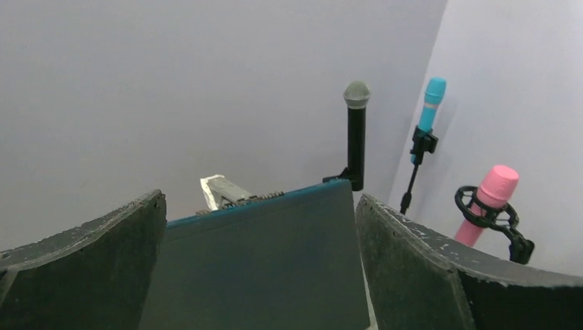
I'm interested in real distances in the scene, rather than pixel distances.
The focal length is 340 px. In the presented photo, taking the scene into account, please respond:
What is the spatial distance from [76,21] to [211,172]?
38.6cm

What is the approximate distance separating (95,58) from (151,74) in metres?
0.10

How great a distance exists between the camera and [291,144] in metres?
0.86

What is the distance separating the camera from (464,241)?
1.959 feet

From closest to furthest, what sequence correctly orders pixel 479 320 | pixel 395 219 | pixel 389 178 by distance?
1. pixel 479 320
2. pixel 395 219
3. pixel 389 178

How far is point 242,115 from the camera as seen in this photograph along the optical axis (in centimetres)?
75.2

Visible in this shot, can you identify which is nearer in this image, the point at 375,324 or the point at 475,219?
the point at 475,219

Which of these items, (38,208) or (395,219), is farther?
(38,208)

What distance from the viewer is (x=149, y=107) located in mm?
642

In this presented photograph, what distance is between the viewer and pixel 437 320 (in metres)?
0.08

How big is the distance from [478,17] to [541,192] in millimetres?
434

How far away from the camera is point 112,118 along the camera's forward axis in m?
0.62

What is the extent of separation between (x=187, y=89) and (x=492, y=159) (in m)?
0.74

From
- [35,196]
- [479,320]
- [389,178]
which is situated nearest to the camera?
[479,320]

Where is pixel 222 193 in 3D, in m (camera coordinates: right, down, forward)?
(-0.117, 0.049, 0.575)

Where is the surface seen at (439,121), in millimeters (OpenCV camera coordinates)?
(411, -122, 964)

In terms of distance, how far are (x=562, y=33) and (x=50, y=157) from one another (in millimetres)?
1020

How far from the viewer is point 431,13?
90.8 centimetres

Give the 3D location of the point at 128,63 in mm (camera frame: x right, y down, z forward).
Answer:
(-293, -182, 593)

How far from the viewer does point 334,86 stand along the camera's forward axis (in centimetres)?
84.9

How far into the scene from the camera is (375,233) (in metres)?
0.13

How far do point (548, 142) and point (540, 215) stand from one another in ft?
0.54

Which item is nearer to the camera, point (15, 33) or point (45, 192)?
point (15, 33)
